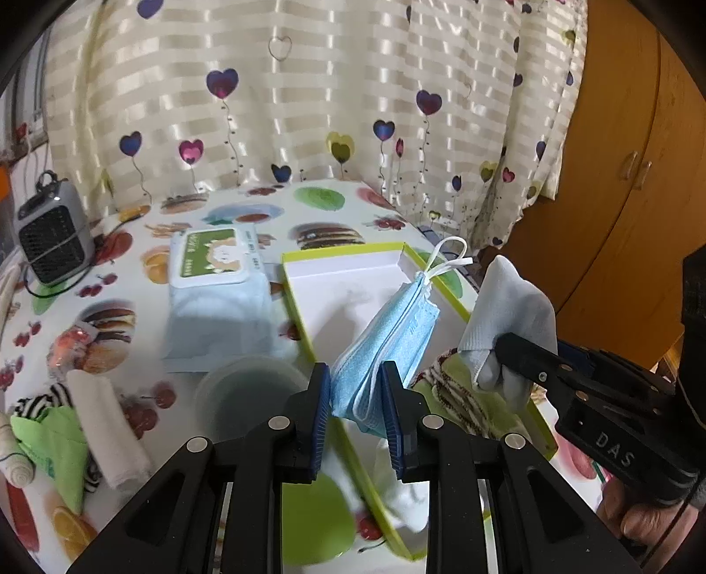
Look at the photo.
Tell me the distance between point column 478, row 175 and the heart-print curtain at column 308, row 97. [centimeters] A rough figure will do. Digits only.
54
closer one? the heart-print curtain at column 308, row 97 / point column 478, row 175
heart-print curtain at column 308, row 97
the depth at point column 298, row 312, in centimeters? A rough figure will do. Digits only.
22
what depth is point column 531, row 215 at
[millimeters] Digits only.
756
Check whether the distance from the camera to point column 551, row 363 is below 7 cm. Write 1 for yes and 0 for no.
0
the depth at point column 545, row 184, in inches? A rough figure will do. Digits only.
26
